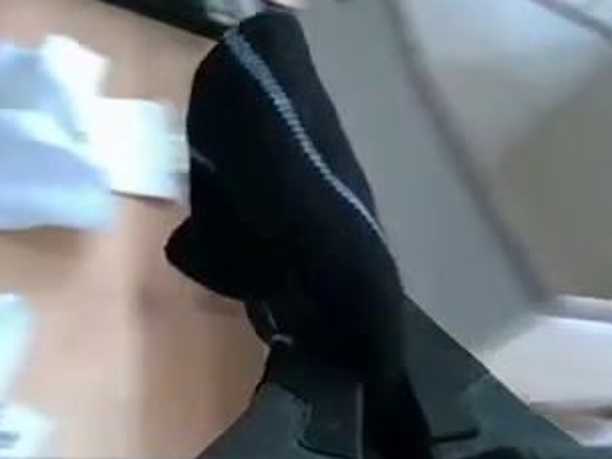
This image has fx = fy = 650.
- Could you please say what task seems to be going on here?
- The gripper seems to be picking up and moving a piece of fabric, perhaps to sort or tidy laundry.
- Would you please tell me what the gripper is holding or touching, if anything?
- A black cloth item, possibly a sock
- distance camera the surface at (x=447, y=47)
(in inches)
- 18.2 inches
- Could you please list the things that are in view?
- A gripper, a black cloth item with a pale stitched line, some white and pale blue items, a wood-toned surface and a grey-and-white object at the right are in view.
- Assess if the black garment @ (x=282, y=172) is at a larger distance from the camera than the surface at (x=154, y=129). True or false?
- False
